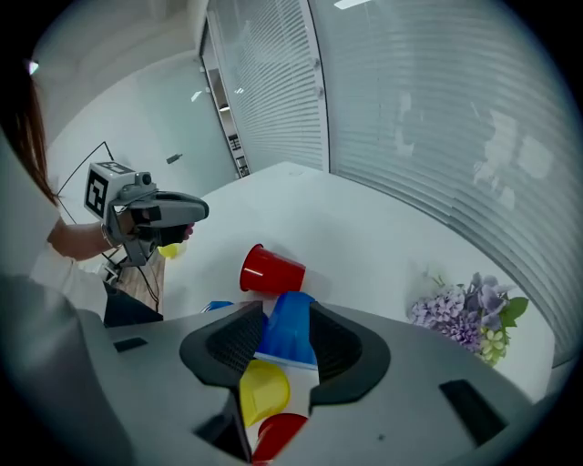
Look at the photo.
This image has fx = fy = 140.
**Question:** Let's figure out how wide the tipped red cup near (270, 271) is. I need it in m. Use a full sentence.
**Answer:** For the tipped red cup near (270, 271), the width is 0.077 m.

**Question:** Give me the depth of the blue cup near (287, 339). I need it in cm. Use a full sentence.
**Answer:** Measured from the camera, the blue cup near (287, 339) is 10.8 cm away.

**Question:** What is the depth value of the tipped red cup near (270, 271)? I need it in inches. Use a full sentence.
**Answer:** Looking through the camera, the tipped red cup near (270, 271) is about 6.6 in away.

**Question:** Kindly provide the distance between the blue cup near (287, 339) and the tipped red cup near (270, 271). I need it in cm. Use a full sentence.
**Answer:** The distance from the blue cup near (287, 339) to the tipped red cup near (270, 271) is 8.0 cm.

